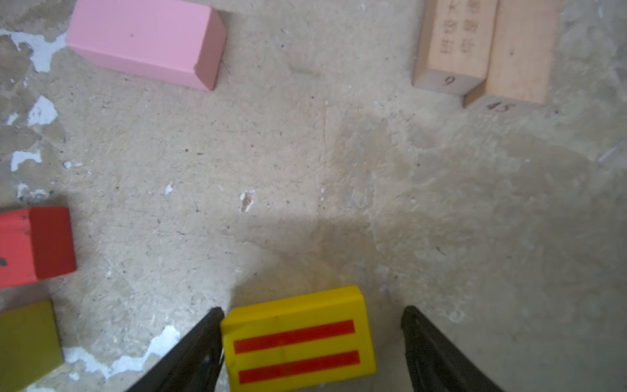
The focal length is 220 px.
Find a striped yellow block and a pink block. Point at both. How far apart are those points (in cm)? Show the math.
Striped yellow block: pixel (297, 342), depth ≈ 8.3 cm
Pink block: pixel (162, 40), depth ≈ 9.3 cm
Difference in the image plane ≈ 12.7 cm
Depth difference = 9.3 - 8.3 = 1.0 cm
Straight-line distance = √(difference in the image plane² + depth difference²) = √(12.7² + 1.0²) = 12.7 cm
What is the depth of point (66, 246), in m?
0.101
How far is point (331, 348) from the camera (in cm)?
8.3
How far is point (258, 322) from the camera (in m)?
0.083
